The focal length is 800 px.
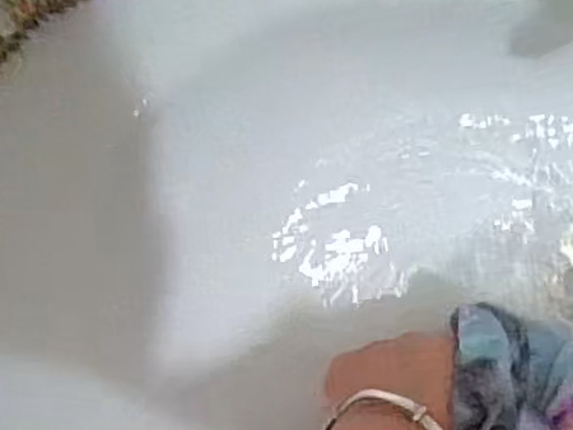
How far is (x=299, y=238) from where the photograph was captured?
0.449m

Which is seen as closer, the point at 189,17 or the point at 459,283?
the point at 189,17

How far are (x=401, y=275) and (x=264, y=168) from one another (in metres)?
0.106

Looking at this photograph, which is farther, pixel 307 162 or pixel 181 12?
pixel 307 162

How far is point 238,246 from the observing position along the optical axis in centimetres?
43.7

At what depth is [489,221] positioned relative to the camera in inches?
18.46

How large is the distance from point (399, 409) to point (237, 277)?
0.403ft

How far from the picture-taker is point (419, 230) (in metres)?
0.467

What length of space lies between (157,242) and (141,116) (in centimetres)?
6.5

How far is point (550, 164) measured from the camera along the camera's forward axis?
1.520 ft

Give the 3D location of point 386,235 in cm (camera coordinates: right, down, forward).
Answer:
(5.8, 1.2, 46.5)

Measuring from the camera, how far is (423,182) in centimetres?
46.2

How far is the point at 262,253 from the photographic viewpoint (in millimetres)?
443

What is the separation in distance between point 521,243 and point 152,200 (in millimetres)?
217

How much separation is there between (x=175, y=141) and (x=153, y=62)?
0.041 metres

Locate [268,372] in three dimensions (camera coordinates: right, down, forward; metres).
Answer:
(-0.010, 0.088, 0.445)

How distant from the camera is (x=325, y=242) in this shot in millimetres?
455

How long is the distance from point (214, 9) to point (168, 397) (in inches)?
7.93

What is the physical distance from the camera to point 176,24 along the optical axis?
1.310ft

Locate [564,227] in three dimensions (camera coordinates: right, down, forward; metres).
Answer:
(0.162, 0.007, 0.468)

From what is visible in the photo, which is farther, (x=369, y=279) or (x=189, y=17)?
(x=369, y=279)
